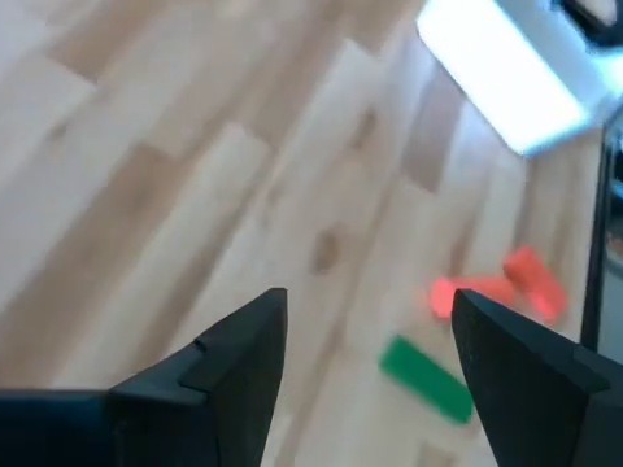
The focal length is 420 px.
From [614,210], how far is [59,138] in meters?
0.793

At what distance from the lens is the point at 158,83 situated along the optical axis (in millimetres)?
314

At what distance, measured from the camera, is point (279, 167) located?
0.324 metres

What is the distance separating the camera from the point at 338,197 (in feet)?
1.092

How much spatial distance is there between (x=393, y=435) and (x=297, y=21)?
1.145 feet

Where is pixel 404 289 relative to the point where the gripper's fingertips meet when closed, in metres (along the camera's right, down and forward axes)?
(0.056, 0.024, 0.217)

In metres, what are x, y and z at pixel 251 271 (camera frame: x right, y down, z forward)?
(-0.041, 0.026, 0.291)

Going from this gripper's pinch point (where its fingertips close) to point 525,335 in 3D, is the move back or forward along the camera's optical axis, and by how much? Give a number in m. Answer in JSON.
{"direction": "back", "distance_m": 0.032}

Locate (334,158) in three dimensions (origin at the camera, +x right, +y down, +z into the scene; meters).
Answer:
(0.019, -0.061, 0.343)

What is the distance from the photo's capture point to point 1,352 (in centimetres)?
23.4

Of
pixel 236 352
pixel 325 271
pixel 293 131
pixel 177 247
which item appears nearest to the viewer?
pixel 236 352

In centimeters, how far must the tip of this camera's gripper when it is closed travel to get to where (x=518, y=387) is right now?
4.1

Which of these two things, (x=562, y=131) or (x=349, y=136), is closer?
(x=349, y=136)

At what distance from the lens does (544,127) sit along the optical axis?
1.268 feet

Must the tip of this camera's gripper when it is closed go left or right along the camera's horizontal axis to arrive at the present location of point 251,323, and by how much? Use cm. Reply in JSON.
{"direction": "left", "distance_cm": 2.9}

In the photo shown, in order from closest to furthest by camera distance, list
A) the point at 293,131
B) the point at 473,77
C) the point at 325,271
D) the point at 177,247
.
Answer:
1. the point at 177,247
2. the point at 325,271
3. the point at 293,131
4. the point at 473,77

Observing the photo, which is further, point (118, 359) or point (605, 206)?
point (605, 206)

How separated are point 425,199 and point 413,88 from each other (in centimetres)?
11.6

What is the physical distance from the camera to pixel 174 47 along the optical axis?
32.8 cm

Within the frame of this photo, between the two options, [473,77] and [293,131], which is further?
[473,77]

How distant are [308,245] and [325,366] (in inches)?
3.40

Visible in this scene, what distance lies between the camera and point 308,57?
36.8 cm

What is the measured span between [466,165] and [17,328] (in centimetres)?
36.3

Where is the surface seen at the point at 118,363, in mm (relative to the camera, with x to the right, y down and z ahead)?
(-111, 76, 249)

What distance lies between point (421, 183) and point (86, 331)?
27.3 cm

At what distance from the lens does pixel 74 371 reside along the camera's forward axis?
0.792ft

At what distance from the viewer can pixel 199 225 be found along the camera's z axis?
290 millimetres
